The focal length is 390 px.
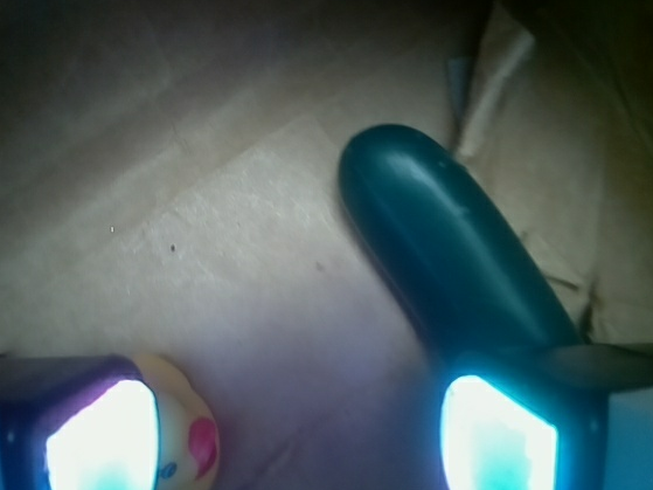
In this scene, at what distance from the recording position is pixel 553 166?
0.097 m

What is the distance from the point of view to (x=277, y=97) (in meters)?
0.091

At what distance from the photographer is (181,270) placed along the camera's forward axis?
0.085 meters

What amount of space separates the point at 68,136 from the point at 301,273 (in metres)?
0.060

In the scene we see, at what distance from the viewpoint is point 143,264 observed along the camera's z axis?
8.4 cm

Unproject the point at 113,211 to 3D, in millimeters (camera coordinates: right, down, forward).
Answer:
(-48, -8, 83)

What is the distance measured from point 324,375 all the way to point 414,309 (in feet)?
0.082

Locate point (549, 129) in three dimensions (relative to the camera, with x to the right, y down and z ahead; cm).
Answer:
(5.6, -2.9, 9.8)

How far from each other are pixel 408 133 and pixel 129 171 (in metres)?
0.061

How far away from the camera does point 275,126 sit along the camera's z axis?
0.092 meters

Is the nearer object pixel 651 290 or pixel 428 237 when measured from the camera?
pixel 428 237

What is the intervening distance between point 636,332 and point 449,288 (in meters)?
0.059

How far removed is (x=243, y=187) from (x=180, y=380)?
4.5 cm

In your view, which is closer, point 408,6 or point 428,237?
point 428,237

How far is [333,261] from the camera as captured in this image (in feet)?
0.295

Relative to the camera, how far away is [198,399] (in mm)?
81

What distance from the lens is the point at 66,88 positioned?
0.239 feet

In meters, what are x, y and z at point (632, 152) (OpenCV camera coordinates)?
(0.079, -0.024, 0.098)

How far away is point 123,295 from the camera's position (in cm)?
8.3

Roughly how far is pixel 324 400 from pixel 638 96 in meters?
0.108
